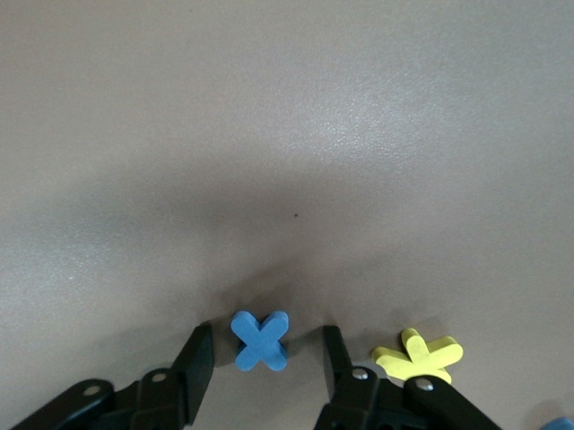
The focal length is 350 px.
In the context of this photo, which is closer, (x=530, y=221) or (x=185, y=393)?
(x=185, y=393)

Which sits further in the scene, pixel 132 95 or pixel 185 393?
pixel 132 95

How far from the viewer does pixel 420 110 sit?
0.139m

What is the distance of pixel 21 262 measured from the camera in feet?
0.488

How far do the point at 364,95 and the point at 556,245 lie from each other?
103 mm

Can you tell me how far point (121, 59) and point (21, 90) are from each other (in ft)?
0.143

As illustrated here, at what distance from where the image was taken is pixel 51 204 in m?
0.145

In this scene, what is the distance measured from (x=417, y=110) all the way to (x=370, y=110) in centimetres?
1.9

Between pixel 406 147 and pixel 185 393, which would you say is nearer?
pixel 185 393

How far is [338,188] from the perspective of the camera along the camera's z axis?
0.143 m

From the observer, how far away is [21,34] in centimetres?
13.7

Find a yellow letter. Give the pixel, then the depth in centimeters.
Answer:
(419,355), 14.5 centimeters

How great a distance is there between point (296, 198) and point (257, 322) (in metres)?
0.057

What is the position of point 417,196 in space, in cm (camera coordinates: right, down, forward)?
(5.3, -0.8, 14.3)

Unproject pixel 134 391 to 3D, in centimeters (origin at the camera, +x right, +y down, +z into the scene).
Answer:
(-5.1, 5.8, 11.3)

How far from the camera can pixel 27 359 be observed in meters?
0.154

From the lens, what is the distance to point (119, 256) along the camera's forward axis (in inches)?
5.82

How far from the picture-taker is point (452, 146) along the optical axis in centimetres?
14.1
